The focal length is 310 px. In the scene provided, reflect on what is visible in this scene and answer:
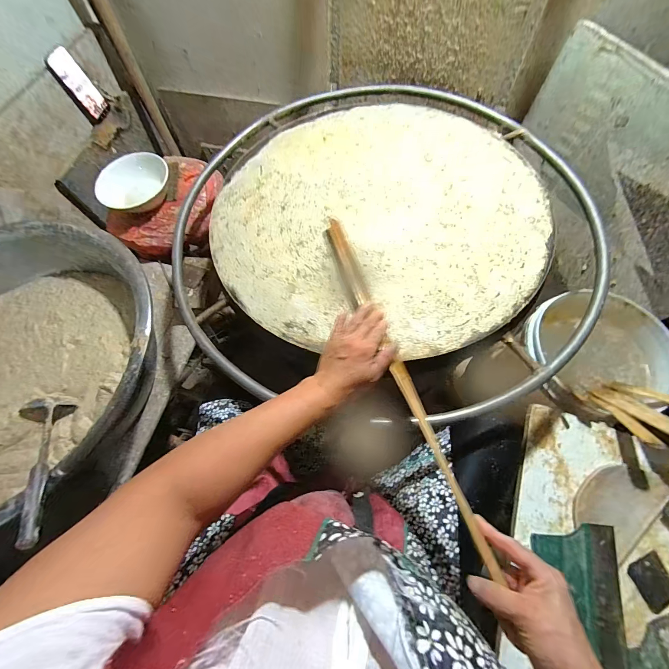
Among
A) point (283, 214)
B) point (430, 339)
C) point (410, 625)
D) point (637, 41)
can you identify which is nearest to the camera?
point (410, 625)

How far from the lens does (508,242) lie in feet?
1.791

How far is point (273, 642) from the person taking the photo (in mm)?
159

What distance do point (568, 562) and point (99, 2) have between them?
5.374 feet

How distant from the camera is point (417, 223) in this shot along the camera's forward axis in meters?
0.576

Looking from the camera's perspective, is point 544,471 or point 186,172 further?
point 186,172

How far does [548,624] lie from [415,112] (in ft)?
2.953

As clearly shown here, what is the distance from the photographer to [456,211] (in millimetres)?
582

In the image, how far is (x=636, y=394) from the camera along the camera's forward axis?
65.0 centimetres

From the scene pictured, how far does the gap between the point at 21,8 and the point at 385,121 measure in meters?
0.907

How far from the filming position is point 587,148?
0.741m

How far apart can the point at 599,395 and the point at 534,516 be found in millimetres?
305

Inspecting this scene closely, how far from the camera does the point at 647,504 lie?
1.722 ft

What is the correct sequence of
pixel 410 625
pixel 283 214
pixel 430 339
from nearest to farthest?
pixel 410 625 < pixel 430 339 < pixel 283 214

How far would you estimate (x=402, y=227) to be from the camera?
1.887 feet

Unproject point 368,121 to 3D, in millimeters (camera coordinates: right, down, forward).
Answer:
(77, -490, 716)

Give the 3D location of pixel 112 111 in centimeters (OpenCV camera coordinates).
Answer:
(-69.1, -69.4, 96.8)

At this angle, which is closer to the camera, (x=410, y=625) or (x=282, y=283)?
(x=410, y=625)

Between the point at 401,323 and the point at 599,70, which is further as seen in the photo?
the point at 599,70

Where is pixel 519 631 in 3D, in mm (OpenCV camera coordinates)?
(176, 281, 295)

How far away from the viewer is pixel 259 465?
33.1 cm

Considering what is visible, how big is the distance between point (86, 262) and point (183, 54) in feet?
2.352

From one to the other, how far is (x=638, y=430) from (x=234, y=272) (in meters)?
0.742
